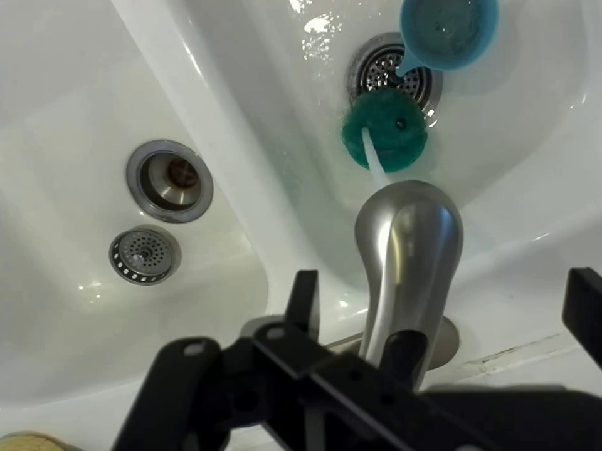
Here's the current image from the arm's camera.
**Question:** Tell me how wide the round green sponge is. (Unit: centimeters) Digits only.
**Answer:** 10.1

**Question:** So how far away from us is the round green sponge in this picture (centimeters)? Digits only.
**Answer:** 53.7

